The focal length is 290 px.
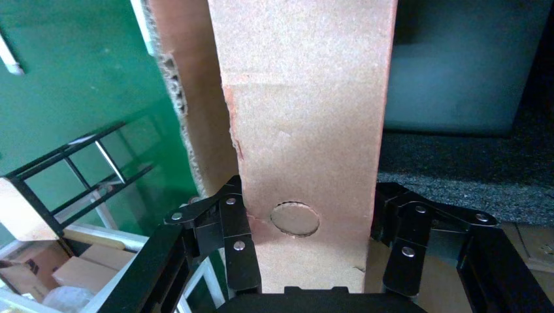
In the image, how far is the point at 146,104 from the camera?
1.204 m

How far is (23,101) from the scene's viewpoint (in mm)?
1392

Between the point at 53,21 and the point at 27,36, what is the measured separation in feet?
0.590

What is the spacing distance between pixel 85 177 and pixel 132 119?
49.0 cm

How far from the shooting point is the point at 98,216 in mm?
1456

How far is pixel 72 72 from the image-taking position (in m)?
1.222

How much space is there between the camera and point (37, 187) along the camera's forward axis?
153.3cm

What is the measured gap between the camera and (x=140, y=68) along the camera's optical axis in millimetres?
1120

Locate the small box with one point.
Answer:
(307, 130)

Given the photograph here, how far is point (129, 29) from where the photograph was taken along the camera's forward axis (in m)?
1.050

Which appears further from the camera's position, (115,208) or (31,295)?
(115,208)

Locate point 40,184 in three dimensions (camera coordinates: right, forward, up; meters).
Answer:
(-1.276, 1.516, -0.131)

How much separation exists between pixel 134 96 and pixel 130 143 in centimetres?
25.5

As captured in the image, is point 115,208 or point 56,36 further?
point 115,208

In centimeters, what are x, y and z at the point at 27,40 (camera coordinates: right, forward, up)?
(-106.6, 120.1, 50.9)

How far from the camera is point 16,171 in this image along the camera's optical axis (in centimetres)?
102.9

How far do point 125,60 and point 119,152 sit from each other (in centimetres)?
48.6
